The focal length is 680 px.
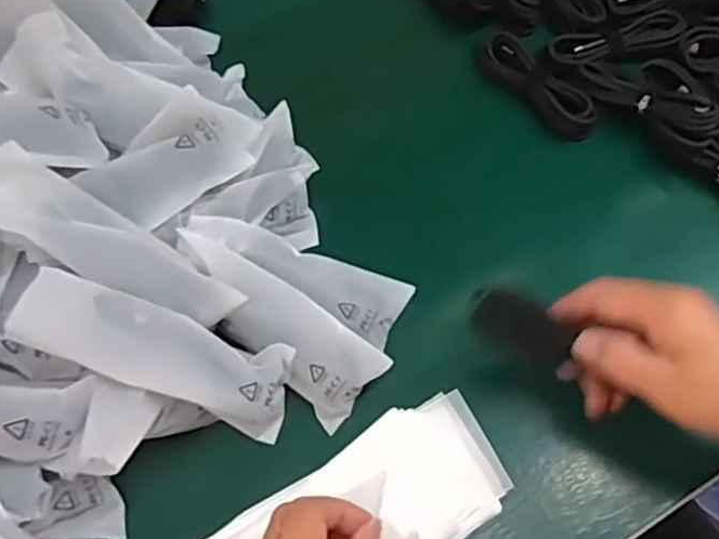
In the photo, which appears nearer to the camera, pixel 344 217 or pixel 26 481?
pixel 26 481

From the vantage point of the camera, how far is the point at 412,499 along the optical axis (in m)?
0.378

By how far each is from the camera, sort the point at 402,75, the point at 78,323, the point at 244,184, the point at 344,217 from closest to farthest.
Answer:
1. the point at 78,323
2. the point at 244,184
3. the point at 402,75
4. the point at 344,217

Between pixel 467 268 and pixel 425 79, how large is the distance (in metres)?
0.197

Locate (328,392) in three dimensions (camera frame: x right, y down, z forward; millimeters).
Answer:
(-16, 74, 407)

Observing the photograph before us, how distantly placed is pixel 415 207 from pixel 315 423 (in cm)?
34.8

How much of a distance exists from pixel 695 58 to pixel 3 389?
492 millimetres

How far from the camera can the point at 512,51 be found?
50.4cm

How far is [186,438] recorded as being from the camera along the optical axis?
1.382ft

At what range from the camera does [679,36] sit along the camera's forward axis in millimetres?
484

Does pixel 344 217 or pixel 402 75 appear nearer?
pixel 402 75

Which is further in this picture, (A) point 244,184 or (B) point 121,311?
(A) point 244,184

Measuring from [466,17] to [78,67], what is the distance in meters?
0.292

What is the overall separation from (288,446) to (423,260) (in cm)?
34.9

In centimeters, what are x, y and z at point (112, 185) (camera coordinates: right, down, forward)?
(-14.6, -5.0, 43.7)

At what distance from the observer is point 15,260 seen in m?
0.411

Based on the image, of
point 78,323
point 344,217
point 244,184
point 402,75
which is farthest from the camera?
point 344,217

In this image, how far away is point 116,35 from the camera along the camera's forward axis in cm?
50.3

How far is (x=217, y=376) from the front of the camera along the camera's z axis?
0.399m

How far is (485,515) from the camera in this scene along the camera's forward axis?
37.8 cm

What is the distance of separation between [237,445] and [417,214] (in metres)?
0.366

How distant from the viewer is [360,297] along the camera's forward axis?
432mm

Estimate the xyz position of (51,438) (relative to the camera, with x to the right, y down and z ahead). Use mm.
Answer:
(-162, 92, 385)
